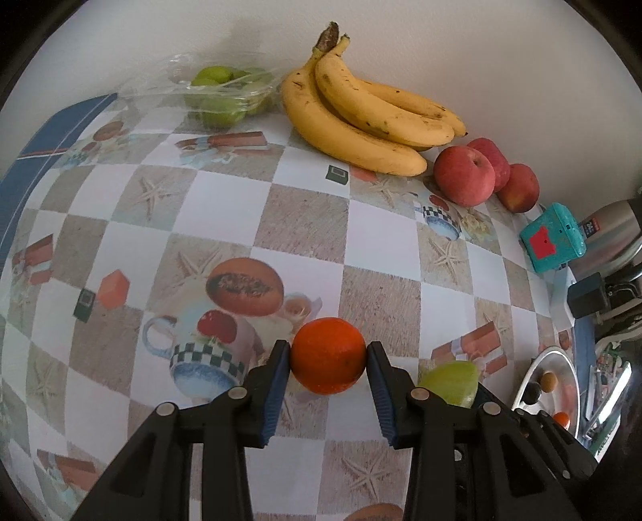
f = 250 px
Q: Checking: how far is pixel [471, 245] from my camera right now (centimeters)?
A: 23.1 cm.
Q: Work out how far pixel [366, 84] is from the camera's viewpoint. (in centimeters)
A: 19.3 cm.
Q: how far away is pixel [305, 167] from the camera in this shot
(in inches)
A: 8.2 in.
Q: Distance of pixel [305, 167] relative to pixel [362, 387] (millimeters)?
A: 189 mm.
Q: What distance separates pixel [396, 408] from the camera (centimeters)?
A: 7.4 cm.
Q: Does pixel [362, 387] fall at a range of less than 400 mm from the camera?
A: Yes.
